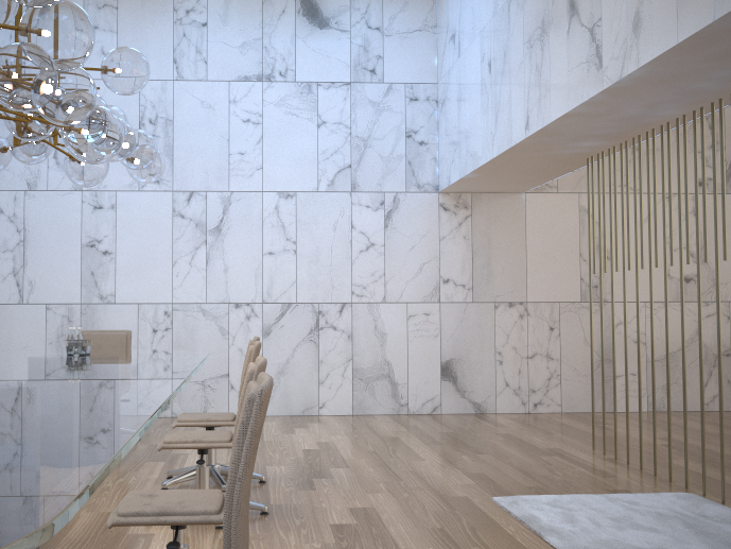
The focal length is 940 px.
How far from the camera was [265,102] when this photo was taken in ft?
34.6

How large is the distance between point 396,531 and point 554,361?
240 inches

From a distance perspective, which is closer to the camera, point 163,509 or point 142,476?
point 163,509

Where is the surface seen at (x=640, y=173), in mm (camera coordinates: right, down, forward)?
(2010, -740, 7008)

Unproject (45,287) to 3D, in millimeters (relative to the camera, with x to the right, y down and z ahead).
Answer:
(-3519, 141, 10165)

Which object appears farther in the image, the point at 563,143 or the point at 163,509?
the point at 563,143

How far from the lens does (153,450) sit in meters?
7.85

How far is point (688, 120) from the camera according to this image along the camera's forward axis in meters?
6.75

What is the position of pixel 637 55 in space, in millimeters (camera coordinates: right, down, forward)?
(1501, -1211, 5280)

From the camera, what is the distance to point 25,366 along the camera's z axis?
18.7 ft

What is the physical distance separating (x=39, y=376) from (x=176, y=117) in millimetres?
5991

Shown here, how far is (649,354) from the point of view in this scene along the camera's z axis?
11.0 m

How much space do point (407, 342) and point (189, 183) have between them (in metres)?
3.03

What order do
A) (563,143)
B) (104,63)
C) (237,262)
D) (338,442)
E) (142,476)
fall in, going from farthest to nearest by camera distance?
(237,262)
(338,442)
(563,143)
(142,476)
(104,63)

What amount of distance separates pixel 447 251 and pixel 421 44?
2.39m

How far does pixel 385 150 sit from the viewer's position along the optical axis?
10.7 meters

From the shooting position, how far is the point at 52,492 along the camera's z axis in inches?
70.5

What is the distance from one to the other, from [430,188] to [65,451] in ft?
28.5

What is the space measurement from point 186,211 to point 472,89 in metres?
3.46

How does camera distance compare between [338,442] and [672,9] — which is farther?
[338,442]

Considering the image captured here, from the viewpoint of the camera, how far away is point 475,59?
8.98 metres

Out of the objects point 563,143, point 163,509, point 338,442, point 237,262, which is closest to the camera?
point 163,509

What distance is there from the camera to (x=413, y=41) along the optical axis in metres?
10.8
